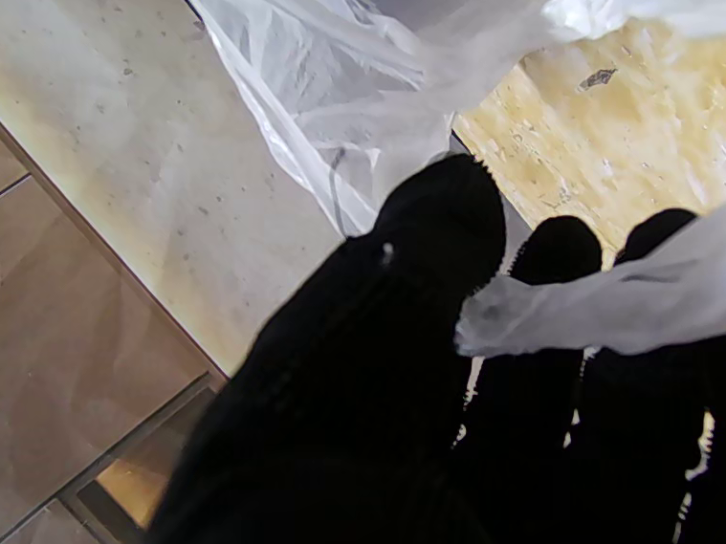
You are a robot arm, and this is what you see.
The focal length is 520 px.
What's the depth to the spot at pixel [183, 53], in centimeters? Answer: 55.1 centimeters.
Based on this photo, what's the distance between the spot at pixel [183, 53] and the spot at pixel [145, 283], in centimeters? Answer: 23.1 centimeters.
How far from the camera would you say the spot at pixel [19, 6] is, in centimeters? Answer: 54.9 centimeters.
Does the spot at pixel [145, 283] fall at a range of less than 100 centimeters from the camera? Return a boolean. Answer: True
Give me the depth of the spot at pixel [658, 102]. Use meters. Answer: 0.249 meters.
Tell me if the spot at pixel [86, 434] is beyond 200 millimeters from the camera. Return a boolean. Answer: True
